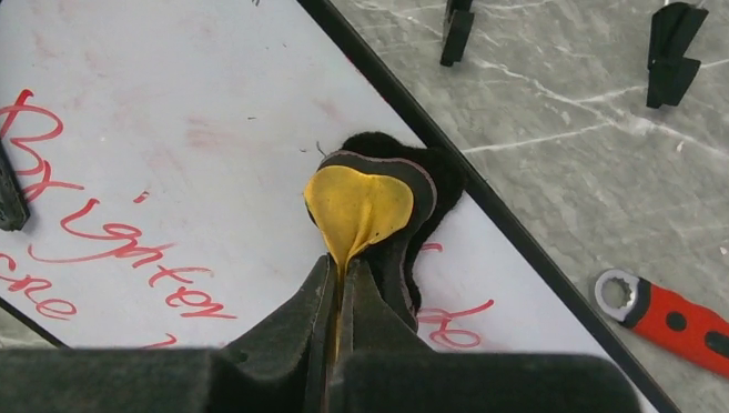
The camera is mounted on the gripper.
7 centimeters: is the spot at pixel (352, 30) farther than that from the camera? Write 1 for yes and 0 for no.
1
Could you figure out which of the spot at pixel (233, 128) and the spot at pixel (498, 16) is farther away?
The spot at pixel (498, 16)
camera to the spot at pixel (654, 96) distance pls
(in cm) Roughly is fine.
33 centimeters
